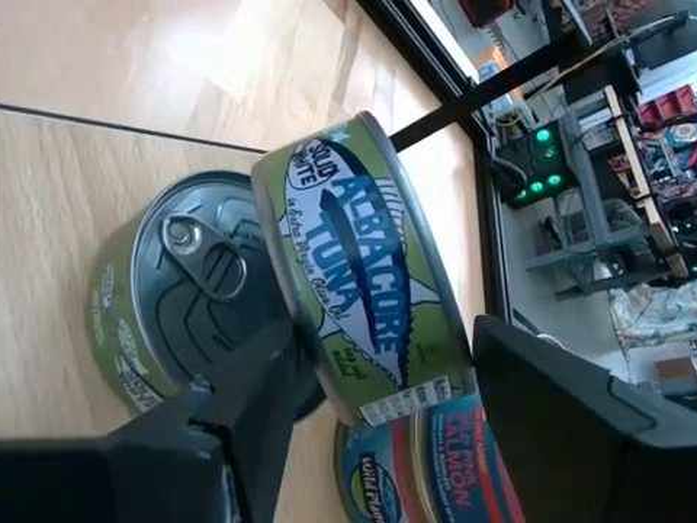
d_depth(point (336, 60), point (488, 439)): 24 cm.
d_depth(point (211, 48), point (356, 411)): 18 cm.
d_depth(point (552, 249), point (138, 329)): 342 cm.
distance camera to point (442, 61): 57 cm.
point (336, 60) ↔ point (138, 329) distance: 34 cm.
